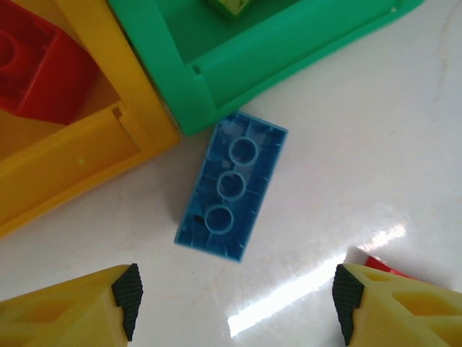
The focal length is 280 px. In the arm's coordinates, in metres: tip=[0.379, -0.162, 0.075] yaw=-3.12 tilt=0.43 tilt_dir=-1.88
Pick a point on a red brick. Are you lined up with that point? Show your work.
Red brick: pixel (36, 65)
Going straight down, the gripper lands at: (224, 248)
Gap right in the image ≈ -0.065 m
Gap up in the image ≈ 0.072 m
Image right, in the arm's axes = (cos(yaw), sin(yaw)) = (cos(-3.12), sin(-3.12)) = (-1.000, -0.022)
Image up, in the arm's axes = (-sin(yaw), cos(yaw)) = (0.022, -1.000)
Move = gap right × image right + gap up × image up = -0.065 × (-1.000, -0.022) + 0.072 × (0.022, -1.000) = (0.067, -0.071) m
Goal = tip + move = (0.379, -0.162) + (0.067, -0.071) = (0.446, -0.233) m
Length of the move = √(0.067² + (-0.071)²) = 0.098 m
Lined up (within 0.02 m)? 0.098 ≥ 0.02, so no
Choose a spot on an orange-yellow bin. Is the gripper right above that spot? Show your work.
Orange-yellow bin: pixel (87, 145)
Going straight down, the gripper lands at: (224, 248)
Gap right in the image ≈ -0.049 m
Gap up in the image ≈ 0.045 m
Image right, in the arm's axes = (cos(yaw), sin(yaw)) = (cos(-3.12), sin(-3.12)) = (-1.000, -0.022)
Image up, in the arm's axes = (-sin(yaw), cos(yaw)) = (0.022, -1.000)
Move = gap right × image right + gap up × image up = -0.049 × (-1.000, -0.022) + 0.045 × (0.022, -1.000) = (0.050, -0.044) m
Goal = tip + move = (0.379, -0.162) + (0.050, -0.044) = (0.429, -0.206) m
Length of the move = √(0.050² + (-0.044)²) = 0.067 m
Lined up (within 0.02 m)? 0.067 ≥ 0.02, so no
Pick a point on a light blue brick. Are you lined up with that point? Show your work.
Light blue brick: pixel (231, 185)
Going straight down, the gripper lands at: (224, 248)
Gap right in the image ≈ 0.004 m
Gap up in the image ≈ 0.028 m
Image right, in the arm's axes = (cos(yaw), sin(yaw)) = (cos(-3.12), sin(-3.12)) = (-1.000, -0.022)
Image up, in the arm's axes = (-sin(yaw), cos(yaw)) = (0.022, -1.000)
Move = gap right × image right + gap up × image up = 0.004 × (-1.000, -0.022) + 0.028 × (0.022, -1.000) = (-0.003, -0.028) m
Goal = tip + move = (0.379, -0.162) + (-0.003, -0.028) = (0.376, -0.190) m
Length of the move = √((-0.003)² + (-0.028)²) = 0.028 m
Lined up (within 0.02 m)? 0.028 ≥ 0.02, so no
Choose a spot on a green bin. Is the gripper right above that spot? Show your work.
Green bin: pixel (217, 65)
Going straight down, the gripper lands at: (224, 248)
Gap right in the image ≈ -0.004 m
Gap up in the image ≈ 0.071 m
Image right, in the arm's axes = (cos(yaw), sin(yaw)) = (cos(-3.12), sin(-3.12)) = (-1.000, -0.022)
Image up, in the arm's axes = (-sin(yaw), cos(yaw)) = (0.022, -1.000)
Move = gap right × image right + gap up × image up = -0.004 × (-1.000, -0.022) + 0.071 × (0.022, -1.000) = (0.006, -0.071) m
Goal = tip + move = (0.379, -0.162) + (0.006, -0.071) = (0.385, -0.233) m
Length of the move = √(0.006² + (-0.071)²) = 0.071 m
Lined up (within 0.02 m)? 0.071 ≥ 0.02, so no
